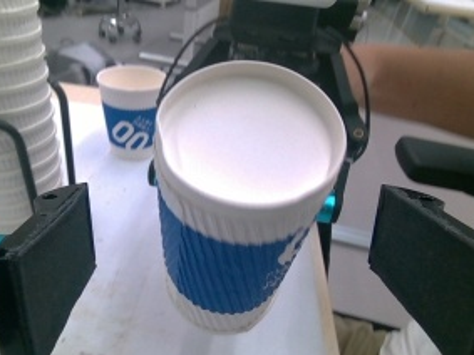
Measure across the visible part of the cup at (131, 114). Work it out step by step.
True size ~ 10.9 cm
Opposite edges: (131, 66), (131, 158)
Size in pixels = 158 - 66 = 92 px
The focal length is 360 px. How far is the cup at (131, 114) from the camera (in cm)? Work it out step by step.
Depth = focal length * true size / size in pixels = 360 * 10.9 / 92 = 42.7 cm
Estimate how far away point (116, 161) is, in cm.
43.8
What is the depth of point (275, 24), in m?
0.174
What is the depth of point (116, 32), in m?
3.141
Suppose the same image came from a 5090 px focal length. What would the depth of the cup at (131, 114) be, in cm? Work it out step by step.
Depth = focal length * true size / size in pixels = 5090 * 10.9 / 92 = 603.1 cm
